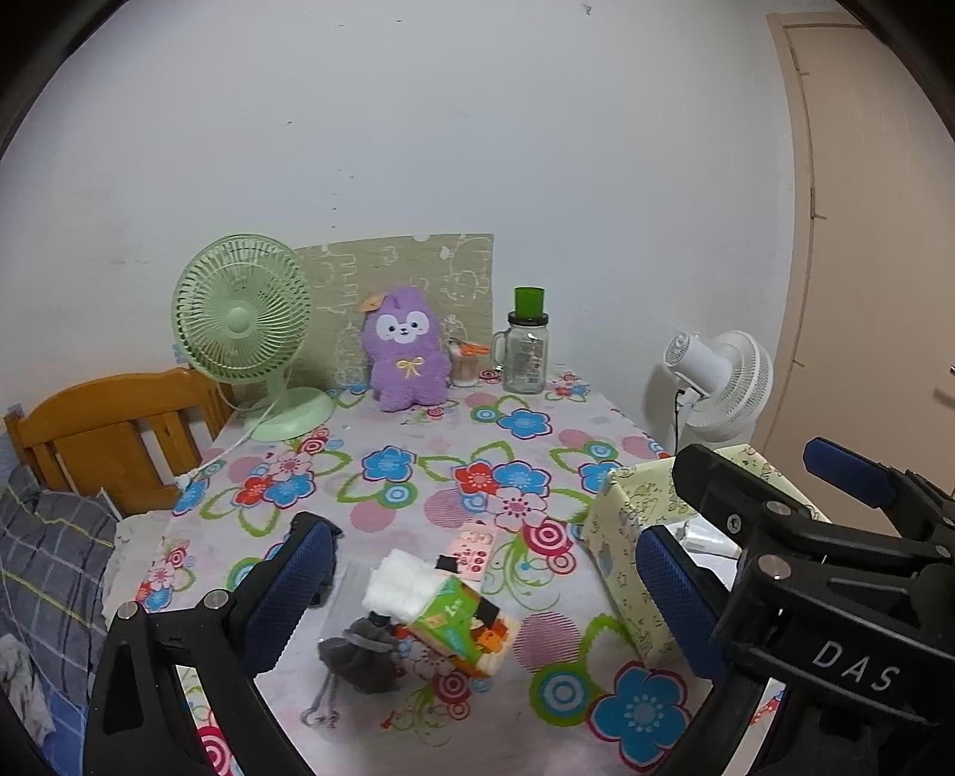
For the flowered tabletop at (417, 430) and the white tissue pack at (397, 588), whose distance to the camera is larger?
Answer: the flowered tabletop
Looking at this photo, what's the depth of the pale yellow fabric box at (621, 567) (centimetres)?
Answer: approximately 26.6 cm
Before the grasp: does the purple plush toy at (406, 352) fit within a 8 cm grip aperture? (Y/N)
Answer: N
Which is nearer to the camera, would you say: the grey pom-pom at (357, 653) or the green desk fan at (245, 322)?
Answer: the grey pom-pom
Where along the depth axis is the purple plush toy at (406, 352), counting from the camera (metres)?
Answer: approximately 0.588 m
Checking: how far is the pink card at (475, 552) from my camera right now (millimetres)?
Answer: approximately 322 mm
